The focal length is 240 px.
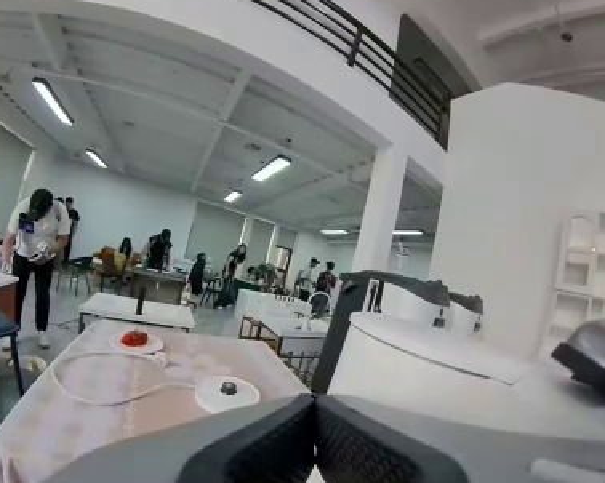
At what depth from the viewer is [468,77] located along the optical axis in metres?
3.420

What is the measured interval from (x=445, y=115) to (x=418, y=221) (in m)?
2.253

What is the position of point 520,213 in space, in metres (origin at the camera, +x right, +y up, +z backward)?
(2.084, 0.345, -1.852)

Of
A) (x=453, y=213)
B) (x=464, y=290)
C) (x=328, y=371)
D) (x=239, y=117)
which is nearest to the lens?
(x=328, y=371)

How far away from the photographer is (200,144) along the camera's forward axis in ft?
12.601

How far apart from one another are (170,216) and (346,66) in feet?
16.003

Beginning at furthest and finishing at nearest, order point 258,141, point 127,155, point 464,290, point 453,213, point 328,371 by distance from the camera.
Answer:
1. point 127,155
2. point 258,141
3. point 453,213
4. point 464,290
5. point 328,371

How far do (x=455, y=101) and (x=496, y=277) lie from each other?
8.127ft

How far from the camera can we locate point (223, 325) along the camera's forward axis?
3.940 m

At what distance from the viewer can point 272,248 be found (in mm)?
5257

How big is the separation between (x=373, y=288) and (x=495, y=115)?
8.855 feet

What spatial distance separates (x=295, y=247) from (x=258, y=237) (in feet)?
2.763

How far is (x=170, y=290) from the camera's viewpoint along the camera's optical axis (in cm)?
354.2

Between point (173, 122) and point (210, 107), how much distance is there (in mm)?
892

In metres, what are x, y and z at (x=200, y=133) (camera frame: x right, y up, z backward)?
(-1.533, 1.669, -3.481)

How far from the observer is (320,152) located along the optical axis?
11.215 feet

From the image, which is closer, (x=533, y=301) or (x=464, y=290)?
(x=533, y=301)

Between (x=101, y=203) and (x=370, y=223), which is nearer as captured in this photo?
(x=370, y=223)

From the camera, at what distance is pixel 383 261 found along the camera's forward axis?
2174 millimetres

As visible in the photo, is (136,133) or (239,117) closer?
(239,117)

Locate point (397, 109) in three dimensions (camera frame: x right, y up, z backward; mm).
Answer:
(962, 1399, -2312)

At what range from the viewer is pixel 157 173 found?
5.206 meters

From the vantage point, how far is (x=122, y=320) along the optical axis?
1.236 metres
